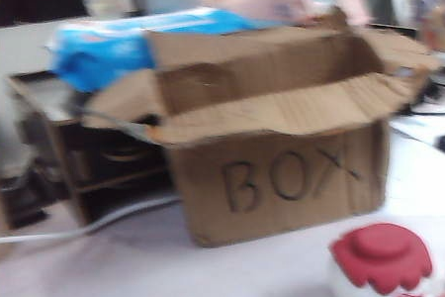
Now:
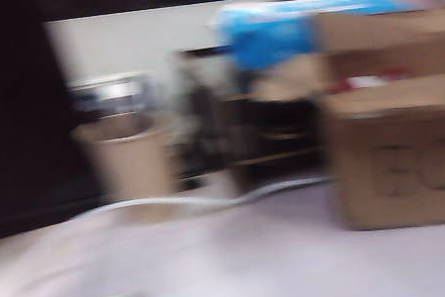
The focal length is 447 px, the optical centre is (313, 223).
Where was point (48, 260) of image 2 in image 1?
out of view
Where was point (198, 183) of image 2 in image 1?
[35, 217]
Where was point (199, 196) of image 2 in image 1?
[35, 232]
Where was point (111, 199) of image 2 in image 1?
out of view
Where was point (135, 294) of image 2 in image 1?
out of view
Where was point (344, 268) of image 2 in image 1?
[195, 288]
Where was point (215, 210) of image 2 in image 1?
[56, 244]
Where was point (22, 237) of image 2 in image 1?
out of view
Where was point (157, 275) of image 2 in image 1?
out of view
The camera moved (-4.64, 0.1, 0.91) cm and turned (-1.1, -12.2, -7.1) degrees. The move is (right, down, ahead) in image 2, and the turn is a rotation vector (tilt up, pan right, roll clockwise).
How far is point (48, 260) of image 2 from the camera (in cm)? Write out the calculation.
Match in image 1: out of view, so can't triangulate
Depth ≈ 39.5 cm
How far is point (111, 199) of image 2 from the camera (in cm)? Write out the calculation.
Match in image 1: out of view, so can't triangulate
Depth ≈ 46.2 cm
